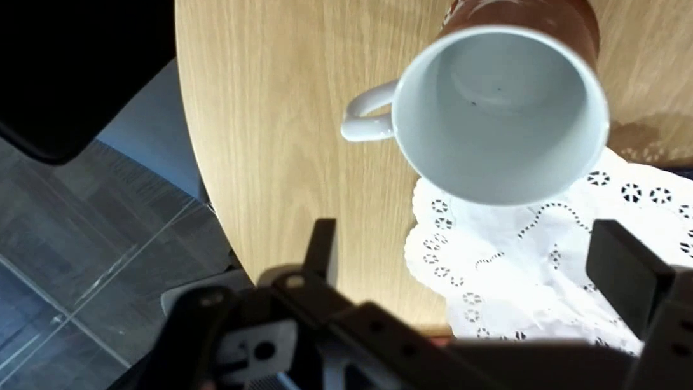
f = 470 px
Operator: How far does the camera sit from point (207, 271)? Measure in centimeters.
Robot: around 193.6 cm
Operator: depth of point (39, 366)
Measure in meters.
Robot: around 3.401 m
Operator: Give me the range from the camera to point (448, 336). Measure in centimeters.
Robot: around 44.6 cm
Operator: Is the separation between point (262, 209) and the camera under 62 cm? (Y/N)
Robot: Y
